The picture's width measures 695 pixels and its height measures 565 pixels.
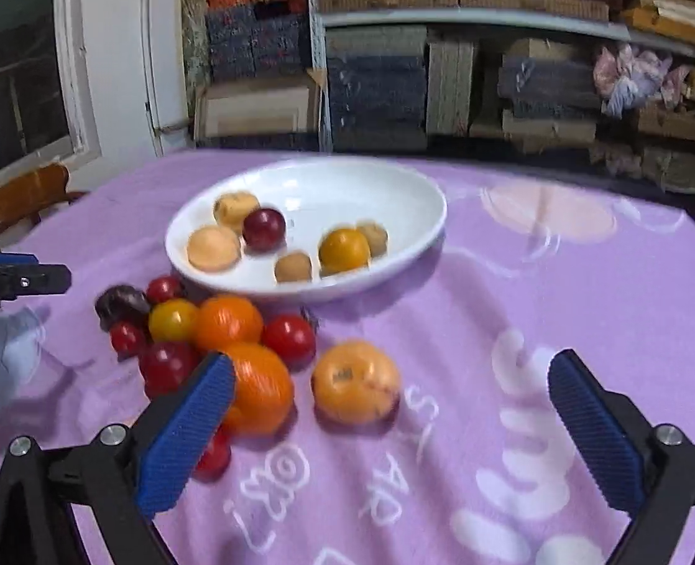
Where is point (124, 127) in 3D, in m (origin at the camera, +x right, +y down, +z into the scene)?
(-0.965, -0.618, 1.318)

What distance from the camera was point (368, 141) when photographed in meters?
1.476

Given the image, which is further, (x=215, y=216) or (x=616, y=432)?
(x=215, y=216)

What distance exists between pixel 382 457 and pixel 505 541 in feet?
0.244

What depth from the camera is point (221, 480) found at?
17.0 centimetres

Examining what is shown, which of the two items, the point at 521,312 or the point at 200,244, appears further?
the point at 200,244

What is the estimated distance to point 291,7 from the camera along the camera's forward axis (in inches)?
54.91

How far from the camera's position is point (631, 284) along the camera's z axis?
260mm

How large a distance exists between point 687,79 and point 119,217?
5.230ft

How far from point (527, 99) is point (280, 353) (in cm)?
130.1

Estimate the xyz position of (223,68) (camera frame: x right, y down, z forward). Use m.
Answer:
(-0.625, -1.003, 1.561)

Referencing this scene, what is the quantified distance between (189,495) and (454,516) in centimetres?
12.8

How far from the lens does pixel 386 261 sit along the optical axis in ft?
0.836

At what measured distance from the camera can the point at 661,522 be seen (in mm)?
37

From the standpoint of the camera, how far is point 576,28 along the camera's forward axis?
0.899m

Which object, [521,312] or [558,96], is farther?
[558,96]

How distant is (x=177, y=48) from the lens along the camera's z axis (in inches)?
54.54
